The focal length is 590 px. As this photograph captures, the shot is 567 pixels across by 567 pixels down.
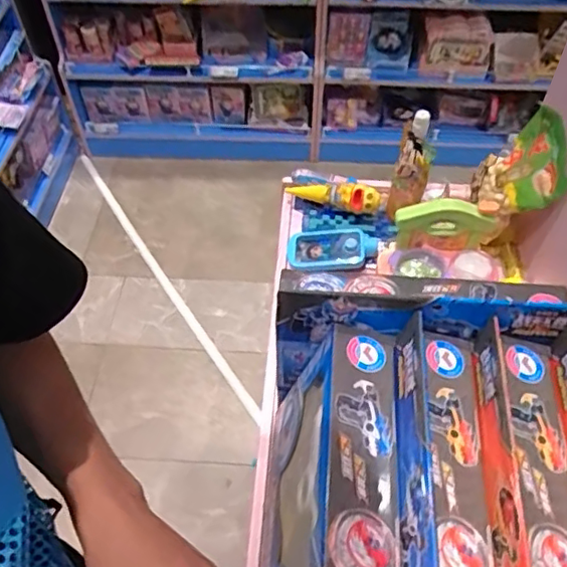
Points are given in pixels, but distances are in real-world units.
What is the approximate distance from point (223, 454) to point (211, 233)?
2.699ft

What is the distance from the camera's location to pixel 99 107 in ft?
7.21

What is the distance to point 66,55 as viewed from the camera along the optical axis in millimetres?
1999

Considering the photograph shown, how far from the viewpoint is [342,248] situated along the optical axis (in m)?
0.82

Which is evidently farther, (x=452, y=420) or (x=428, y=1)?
(x=428, y=1)

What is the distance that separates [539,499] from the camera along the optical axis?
1.421 ft

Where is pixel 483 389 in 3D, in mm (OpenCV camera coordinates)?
(162, 86, 480)

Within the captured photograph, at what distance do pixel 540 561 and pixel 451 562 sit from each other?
6.0cm

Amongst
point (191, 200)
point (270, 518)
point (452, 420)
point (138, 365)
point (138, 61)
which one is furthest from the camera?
point (191, 200)

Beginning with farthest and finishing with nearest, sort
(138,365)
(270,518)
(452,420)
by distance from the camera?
(138,365), (270,518), (452,420)

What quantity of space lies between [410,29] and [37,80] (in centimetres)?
128.0

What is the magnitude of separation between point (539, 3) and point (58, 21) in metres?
1.52

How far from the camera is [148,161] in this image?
7.840 ft

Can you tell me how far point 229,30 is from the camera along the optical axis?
213.5 centimetres

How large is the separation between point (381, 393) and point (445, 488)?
9.0cm

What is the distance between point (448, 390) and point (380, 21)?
1.77m

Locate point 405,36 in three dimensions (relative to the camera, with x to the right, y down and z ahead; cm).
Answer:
(42.4, -85.7, 205.1)

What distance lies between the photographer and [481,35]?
6.290ft

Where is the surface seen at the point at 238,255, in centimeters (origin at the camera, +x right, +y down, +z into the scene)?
(-15.3, -9.5, 202.1)

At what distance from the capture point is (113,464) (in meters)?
0.46

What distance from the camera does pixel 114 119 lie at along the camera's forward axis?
224.8 centimetres

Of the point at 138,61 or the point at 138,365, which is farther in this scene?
the point at 138,61
